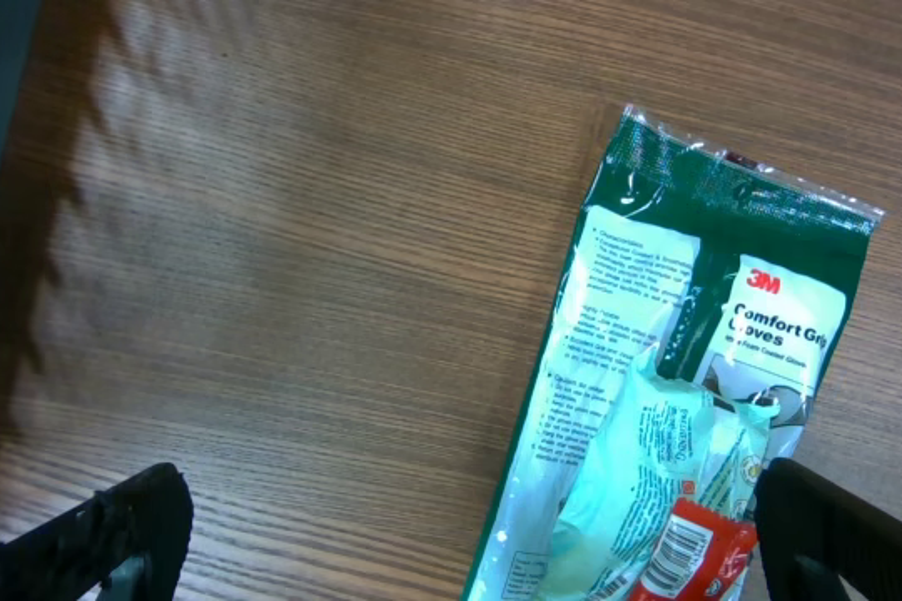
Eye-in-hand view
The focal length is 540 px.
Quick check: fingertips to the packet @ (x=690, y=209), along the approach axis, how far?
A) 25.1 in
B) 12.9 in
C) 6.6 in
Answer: C)
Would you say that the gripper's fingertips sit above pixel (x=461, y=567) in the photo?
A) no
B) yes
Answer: B)
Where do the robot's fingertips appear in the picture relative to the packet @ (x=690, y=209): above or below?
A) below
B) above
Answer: A)
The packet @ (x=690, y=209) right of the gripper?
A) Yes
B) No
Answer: A)
